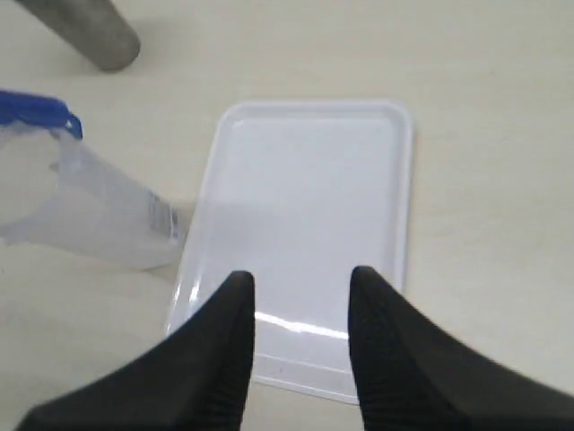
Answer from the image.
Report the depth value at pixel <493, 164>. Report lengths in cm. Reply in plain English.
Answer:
From where the picture was taken, pixel <493, 164> is about 37.5 cm away.
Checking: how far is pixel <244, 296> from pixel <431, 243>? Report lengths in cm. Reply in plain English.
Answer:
The distance of pixel <244, 296> from pixel <431, 243> is about 29.3 cm.
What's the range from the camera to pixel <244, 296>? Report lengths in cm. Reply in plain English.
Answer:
Pixel <244, 296> is at a depth of 9.9 cm.
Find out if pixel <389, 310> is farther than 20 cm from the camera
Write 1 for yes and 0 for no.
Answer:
0
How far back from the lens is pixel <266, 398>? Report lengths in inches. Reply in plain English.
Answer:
Looking through the camera, pixel <266, 398> is about 13.8 in away.
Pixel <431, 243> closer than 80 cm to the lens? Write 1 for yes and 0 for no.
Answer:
1
